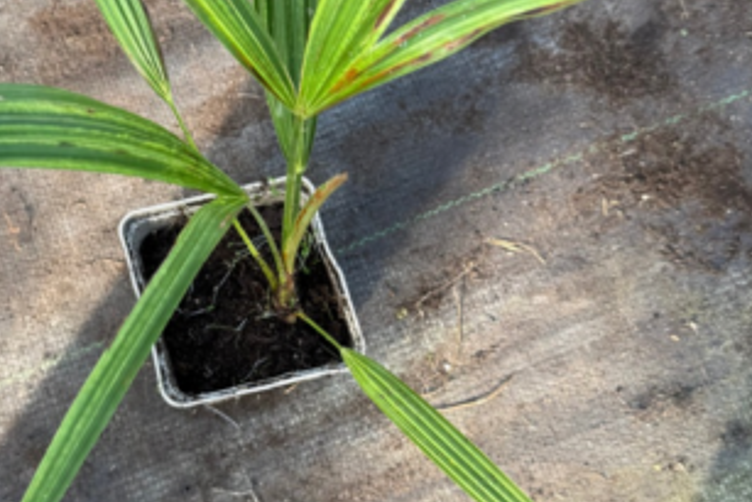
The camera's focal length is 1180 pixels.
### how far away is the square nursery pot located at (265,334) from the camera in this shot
52.7 centimeters

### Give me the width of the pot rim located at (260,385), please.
9.0 centimeters

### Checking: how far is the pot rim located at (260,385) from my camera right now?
51.7 centimeters

